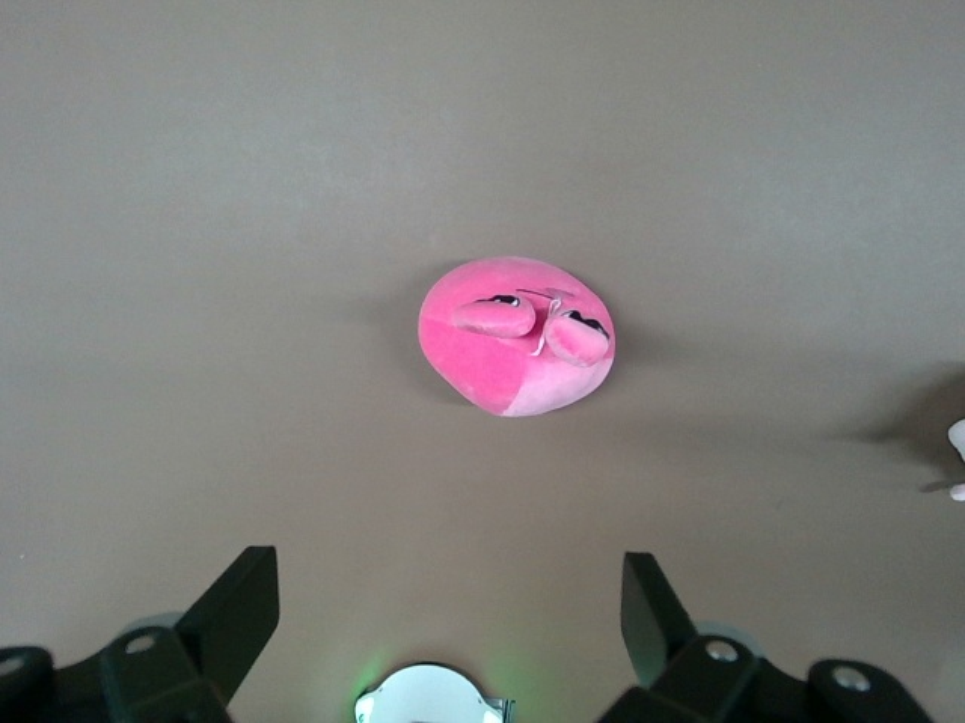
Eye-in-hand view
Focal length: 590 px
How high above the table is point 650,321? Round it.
0 cm

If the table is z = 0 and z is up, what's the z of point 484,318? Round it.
18 cm

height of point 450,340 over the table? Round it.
12 cm

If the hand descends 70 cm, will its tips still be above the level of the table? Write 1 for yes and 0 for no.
0

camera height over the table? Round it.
63 cm

